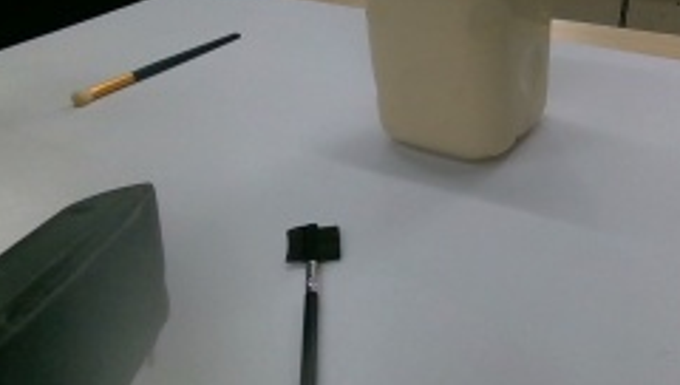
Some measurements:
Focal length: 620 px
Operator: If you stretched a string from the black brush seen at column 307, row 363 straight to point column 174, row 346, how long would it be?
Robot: 5.8 centimetres
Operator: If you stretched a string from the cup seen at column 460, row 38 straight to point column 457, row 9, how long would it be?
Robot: 1.4 centimetres
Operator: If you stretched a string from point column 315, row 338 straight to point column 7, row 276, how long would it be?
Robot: 18.5 centimetres
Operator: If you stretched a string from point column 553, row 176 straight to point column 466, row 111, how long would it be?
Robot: 5.8 centimetres
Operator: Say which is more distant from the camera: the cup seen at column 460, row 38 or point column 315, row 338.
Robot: the cup seen at column 460, row 38
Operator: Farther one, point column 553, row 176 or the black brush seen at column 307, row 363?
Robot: point column 553, row 176
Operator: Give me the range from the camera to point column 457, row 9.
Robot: 28.4 centimetres
